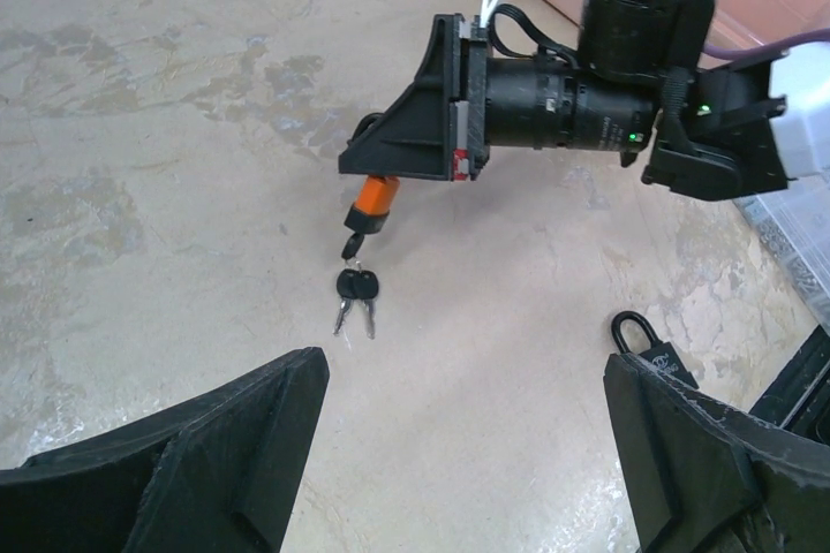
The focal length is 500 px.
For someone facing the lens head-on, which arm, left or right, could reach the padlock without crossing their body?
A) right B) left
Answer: B
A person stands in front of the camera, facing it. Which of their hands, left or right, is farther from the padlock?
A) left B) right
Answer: B
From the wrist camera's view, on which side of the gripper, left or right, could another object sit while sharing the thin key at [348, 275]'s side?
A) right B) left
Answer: B
